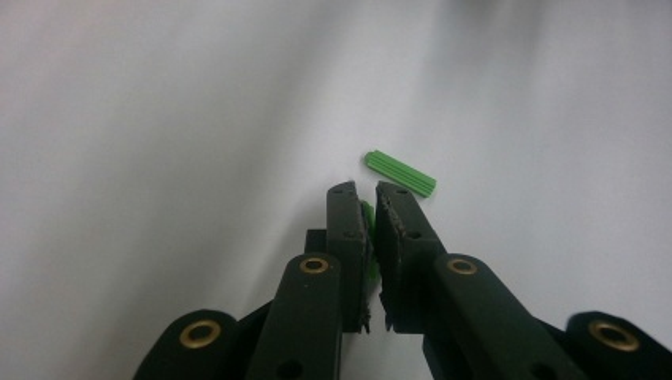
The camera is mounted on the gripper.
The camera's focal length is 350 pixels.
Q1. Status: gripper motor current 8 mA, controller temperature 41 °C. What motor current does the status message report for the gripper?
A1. The reported gripper motor current is 8 mA.

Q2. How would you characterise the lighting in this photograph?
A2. Rather dim, with soft shadows.

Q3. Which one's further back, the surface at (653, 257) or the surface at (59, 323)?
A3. the surface at (653, 257)

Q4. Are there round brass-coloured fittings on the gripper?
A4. Yes, there are.

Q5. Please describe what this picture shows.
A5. A black gripper with two fingers holds a green object between its tips, while another small green ribbed piece lies just beyond it on a pale surface.

